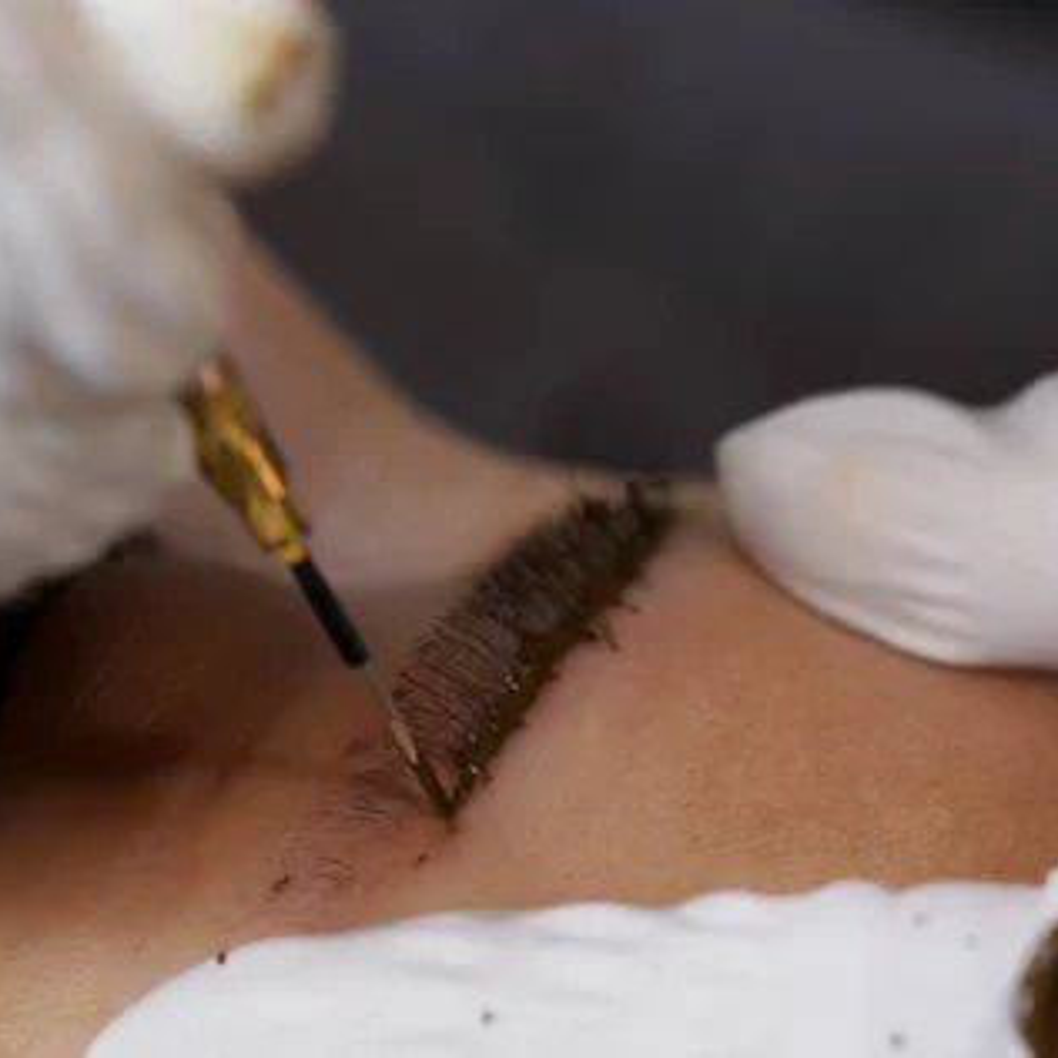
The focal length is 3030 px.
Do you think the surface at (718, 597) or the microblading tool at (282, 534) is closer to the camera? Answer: The microblading tool at (282, 534) sits closer.
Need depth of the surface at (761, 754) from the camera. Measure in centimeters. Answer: Close to 27.5 cm.
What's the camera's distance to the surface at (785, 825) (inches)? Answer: That's 10.6 in.
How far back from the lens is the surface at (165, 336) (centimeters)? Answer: Close to 22.0 cm.
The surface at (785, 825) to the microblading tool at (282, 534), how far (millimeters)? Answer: It's about 56 mm.
